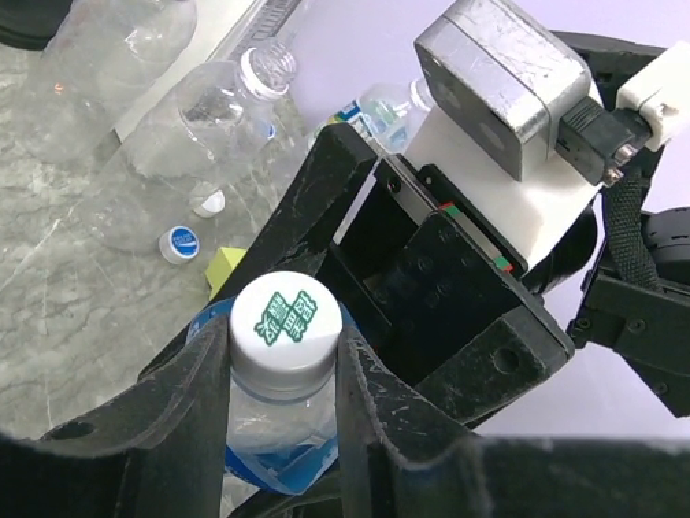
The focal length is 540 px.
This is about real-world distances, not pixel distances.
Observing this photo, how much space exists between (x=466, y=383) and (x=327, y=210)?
7.2 centimetres

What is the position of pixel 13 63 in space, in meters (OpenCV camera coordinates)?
(-0.256, -0.151, 0.398)

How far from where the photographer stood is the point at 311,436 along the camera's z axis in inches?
6.34

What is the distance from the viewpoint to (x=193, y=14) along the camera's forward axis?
1.001 ft

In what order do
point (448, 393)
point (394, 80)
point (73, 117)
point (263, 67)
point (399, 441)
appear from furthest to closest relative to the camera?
point (394, 80) > point (73, 117) > point (263, 67) > point (448, 393) > point (399, 441)

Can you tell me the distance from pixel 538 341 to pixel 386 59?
535 millimetres

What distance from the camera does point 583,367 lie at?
59.4 centimetres

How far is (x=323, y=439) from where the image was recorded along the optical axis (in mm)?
163

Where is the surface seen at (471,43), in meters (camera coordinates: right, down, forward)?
(0.031, -0.054, 0.137)

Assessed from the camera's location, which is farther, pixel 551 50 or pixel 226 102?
pixel 226 102

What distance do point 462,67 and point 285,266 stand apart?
0.094 metres

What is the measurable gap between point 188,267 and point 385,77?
0.334 metres

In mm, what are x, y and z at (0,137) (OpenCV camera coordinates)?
(-249, -88, 371)

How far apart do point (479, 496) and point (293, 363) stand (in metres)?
0.098

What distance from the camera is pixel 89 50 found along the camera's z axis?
0.304m

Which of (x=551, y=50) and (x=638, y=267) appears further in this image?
(x=638, y=267)

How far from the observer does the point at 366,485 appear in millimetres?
77

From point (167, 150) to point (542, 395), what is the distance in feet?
1.650

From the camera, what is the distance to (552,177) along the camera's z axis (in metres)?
0.163

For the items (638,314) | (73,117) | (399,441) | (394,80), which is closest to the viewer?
(399,441)

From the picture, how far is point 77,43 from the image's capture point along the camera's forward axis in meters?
0.304

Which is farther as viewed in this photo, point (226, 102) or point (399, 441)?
point (226, 102)

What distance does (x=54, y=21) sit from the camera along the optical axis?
1.376 feet
